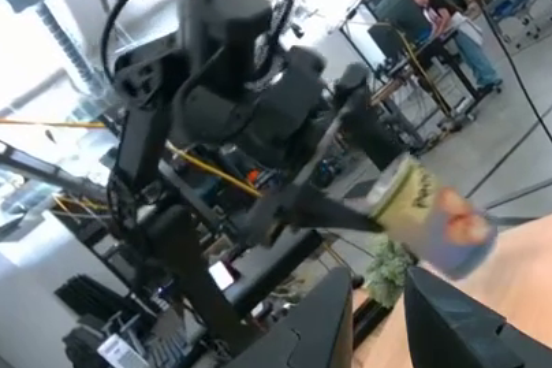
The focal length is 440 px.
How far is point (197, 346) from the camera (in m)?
1.16
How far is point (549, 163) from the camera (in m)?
2.78
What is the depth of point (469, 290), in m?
0.41
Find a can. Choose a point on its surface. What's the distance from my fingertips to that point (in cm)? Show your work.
Where the fingertips would meet: pixel (383, 282), depth ~ 10.9 cm
Can: pixel (431, 219), depth ~ 35.5 cm
Forward = object depth - fingertip depth = 35.5 - 10.9 = 24.6 cm
Right of the fingertips ~ 6.2 cm
Down from the fingertips ~ -0.8 cm
Total distance = sqrt(forward**2 + right**2 + down**2) = sqrt(24.6**2 + 6.2**2 + (-0.8)**2) = 25.4 cm
